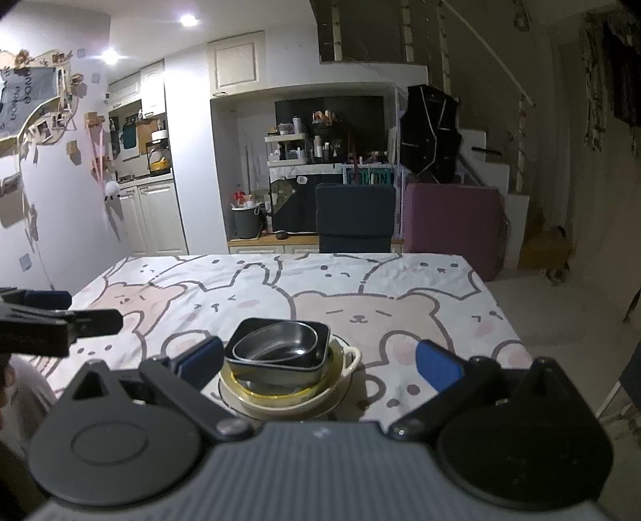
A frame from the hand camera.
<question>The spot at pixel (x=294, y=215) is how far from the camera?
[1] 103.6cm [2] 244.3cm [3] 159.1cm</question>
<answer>[2]</answer>
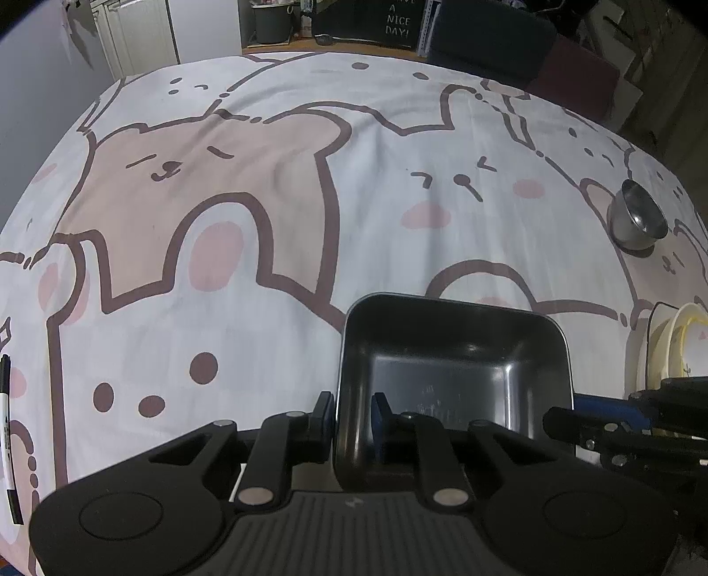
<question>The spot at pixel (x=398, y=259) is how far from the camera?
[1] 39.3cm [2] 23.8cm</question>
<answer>[2]</answer>
